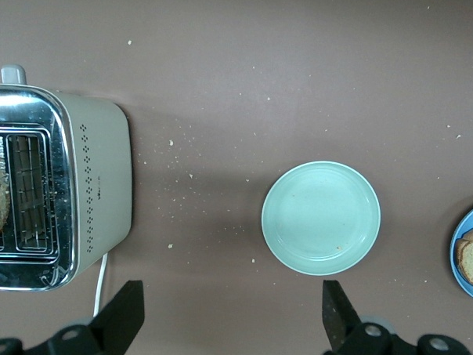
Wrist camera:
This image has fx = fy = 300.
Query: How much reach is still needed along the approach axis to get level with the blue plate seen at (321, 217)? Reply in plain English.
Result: Counting only the direction the gripper points, the blue plate seen at (321, 217) is ahead of the jaw tips by 0.354 m.
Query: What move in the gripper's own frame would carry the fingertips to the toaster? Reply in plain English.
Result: The move that takes the tool tip to the toaster, in its own frame, is 0.203 m left, 0.054 m up and 0.186 m forward.
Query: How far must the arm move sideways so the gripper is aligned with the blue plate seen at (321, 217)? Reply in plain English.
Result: The side offset from the fingertips to the blue plate seen at (321, 217) works out to 0.127 m right.
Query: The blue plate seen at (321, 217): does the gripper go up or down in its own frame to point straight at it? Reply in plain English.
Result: In the gripper's frame, the vertical direction toward the blue plate seen at (321, 217) is down.
